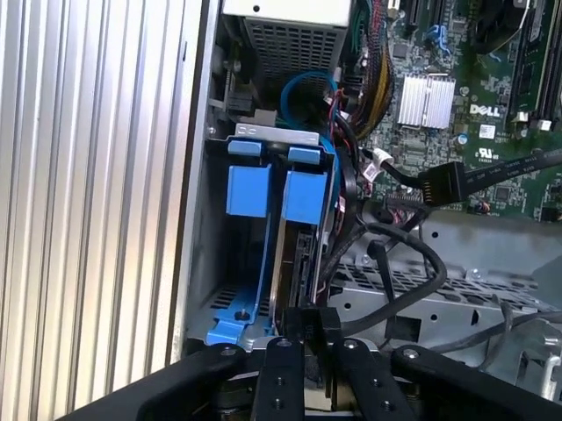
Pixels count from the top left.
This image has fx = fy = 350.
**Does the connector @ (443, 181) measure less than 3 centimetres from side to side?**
Yes

